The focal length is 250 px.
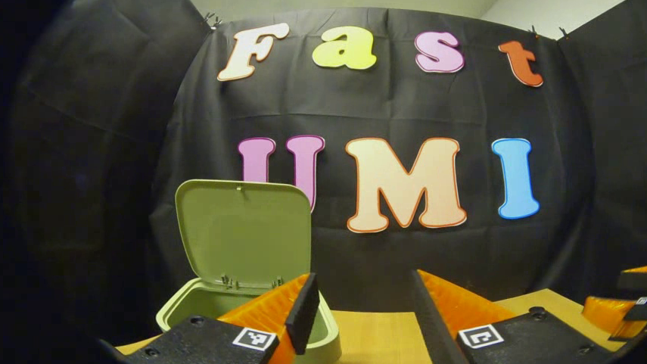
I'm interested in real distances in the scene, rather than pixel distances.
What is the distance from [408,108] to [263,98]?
478mm

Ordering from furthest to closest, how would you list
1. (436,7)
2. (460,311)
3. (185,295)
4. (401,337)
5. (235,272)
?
(436,7) > (401,337) > (235,272) > (185,295) > (460,311)

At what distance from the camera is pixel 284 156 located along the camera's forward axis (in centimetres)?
73.4

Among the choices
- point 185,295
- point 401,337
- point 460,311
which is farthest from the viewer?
point 401,337

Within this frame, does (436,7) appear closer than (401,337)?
No

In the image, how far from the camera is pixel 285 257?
353 millimetres

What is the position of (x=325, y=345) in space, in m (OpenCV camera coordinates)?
(-0.007, 0.187, 0.192)

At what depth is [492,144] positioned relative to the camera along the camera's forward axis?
593 mm

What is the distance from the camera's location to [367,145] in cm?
67.7

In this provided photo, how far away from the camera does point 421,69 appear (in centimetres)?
67.5

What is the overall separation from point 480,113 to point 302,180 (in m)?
0.607

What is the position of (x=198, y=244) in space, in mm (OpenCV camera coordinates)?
(-192, 107, 322)

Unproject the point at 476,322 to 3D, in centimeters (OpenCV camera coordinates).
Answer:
(6.2, 7.3, 7.3)

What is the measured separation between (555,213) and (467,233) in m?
0.338

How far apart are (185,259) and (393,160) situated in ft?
2.741

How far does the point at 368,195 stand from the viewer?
2.183ft

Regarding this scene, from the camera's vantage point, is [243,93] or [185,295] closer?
[185,295]

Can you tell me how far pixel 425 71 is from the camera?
2.201 feet

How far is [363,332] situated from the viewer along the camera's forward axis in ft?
1.747

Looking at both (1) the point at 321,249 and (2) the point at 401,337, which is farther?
(1) the point at 321,249

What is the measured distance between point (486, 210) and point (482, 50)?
0.663 metres

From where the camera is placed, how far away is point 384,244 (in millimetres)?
650

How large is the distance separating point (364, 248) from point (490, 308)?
60.0cm
